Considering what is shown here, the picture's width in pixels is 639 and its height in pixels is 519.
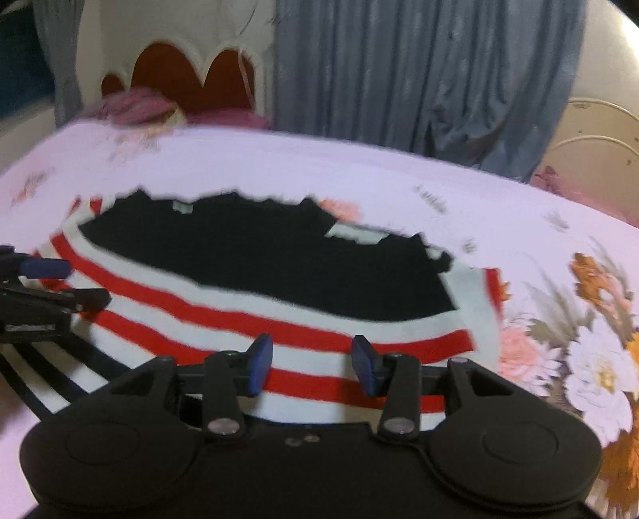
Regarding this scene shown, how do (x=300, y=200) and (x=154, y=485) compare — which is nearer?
(x=154, y=485)

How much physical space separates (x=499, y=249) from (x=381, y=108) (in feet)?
4.027

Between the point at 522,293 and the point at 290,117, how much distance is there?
57.42 inches

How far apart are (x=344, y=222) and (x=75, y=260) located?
281 millimetres

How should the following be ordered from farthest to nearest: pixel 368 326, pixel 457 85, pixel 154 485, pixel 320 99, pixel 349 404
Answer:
pixel 320 99 → pixel 457 85 → pixel 368 326 → pixel 349 404 → pixel 154 485

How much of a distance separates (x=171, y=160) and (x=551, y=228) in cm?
58.7

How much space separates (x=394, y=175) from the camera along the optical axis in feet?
1.272

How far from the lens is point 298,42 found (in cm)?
112.0

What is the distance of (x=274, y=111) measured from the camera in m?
1.415

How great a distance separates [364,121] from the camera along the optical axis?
4.307 feet

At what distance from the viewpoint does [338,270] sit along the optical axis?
0.791 feet

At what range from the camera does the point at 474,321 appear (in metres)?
0.202

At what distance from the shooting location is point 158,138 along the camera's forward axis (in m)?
0.481

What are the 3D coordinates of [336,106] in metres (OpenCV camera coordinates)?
(0.107, -0.818, 1.302)

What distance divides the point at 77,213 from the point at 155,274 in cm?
17.7

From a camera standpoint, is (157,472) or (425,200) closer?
(157,472)

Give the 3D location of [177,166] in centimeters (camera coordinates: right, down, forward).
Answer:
(-20.6, -16.0, 39.3)

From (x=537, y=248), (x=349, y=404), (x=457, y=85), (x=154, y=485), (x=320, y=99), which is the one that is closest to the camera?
(x=154, y=485)

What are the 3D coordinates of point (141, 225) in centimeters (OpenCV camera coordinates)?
(-18.0, -4.9, 27.1)

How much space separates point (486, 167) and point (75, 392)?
5.064 ft

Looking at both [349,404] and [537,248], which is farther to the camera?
[537,248]

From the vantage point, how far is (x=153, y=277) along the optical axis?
0.712 ft

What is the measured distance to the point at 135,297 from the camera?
199mm
